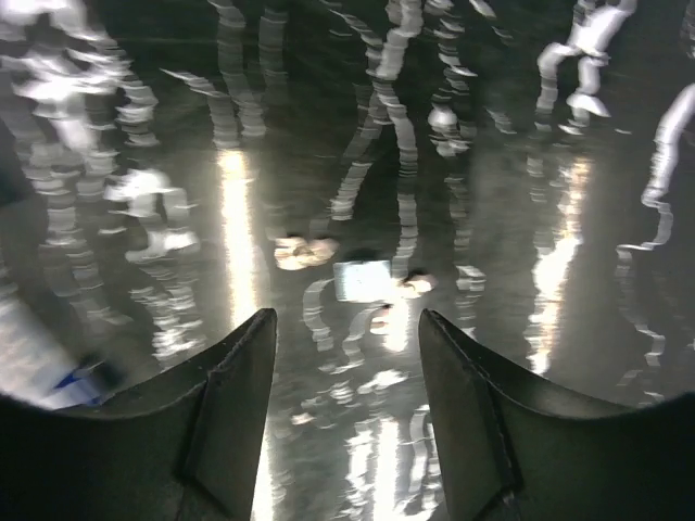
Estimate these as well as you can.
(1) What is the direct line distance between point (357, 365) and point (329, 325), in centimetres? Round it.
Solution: Straight line: 3 cm.
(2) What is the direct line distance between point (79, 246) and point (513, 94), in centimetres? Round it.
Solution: Straight line: 21 cm.
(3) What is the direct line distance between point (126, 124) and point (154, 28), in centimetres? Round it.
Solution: Straight line: 4 cm.
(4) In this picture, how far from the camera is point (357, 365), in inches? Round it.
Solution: About 9 in from the camera.
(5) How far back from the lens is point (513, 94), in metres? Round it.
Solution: Maybe 0.17 m.
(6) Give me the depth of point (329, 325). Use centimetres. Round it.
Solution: Around 21 cm.
